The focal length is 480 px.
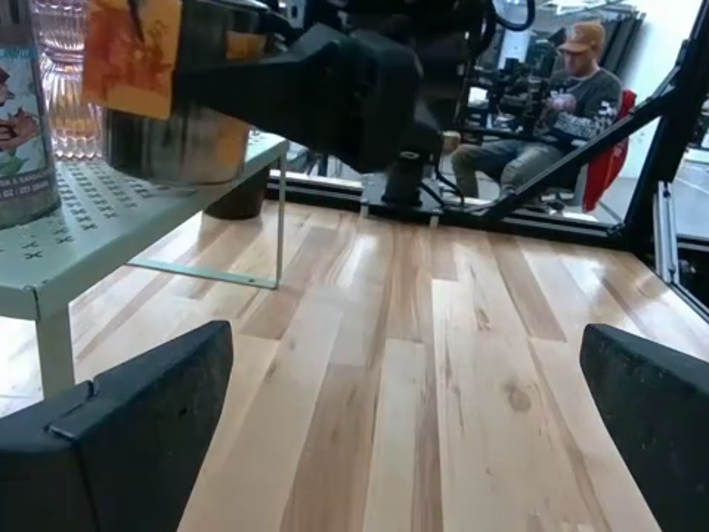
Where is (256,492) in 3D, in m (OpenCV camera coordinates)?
(-0.056, 0.130, 0.272)

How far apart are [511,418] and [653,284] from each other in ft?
1.370

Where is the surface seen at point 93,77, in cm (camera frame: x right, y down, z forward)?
(-11.8, -8.5, 21.9)

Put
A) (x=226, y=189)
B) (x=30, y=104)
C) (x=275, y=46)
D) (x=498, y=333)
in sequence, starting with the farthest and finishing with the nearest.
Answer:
(x=498, y=333) > (x=226, y=189) > (x=275, y=46) > (x=30, y=104)

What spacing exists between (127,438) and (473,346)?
40.4cm

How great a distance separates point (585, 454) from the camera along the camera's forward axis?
1.085 ft

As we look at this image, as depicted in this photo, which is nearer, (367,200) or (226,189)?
(226,189)

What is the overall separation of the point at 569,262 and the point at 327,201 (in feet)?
1.272

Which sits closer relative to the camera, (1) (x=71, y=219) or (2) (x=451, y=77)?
(1) (x=71, y=219)

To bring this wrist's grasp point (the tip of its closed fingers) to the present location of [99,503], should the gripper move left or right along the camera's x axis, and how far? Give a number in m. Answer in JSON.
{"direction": "left", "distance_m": 0.047}

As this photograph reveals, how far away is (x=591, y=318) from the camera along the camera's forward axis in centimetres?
52.5

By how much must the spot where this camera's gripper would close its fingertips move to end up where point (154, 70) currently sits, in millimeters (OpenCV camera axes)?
(-102, -107, 105)

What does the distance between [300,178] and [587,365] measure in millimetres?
799

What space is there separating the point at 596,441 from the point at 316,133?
11.59 inches

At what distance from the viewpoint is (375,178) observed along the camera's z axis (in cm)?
84.7

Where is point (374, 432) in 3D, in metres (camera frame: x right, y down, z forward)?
(0.014, 0.114, 0.328)

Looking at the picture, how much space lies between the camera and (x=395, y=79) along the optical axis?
0.216 metres

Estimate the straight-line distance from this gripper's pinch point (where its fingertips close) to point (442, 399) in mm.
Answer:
277

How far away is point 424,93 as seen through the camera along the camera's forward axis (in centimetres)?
32.7

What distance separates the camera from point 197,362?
9.0cm

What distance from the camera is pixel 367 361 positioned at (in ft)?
1.326

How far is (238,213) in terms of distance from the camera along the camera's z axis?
68.4 cm

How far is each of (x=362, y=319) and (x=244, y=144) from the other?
238mm

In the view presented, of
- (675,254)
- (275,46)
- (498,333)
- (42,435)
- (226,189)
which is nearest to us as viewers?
(42,435)

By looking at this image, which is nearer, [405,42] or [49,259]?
[49,259]

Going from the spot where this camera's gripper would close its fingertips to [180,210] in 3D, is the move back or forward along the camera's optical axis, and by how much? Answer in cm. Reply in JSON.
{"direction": "forward", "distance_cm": 14.5}

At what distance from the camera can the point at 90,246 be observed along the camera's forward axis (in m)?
0.196
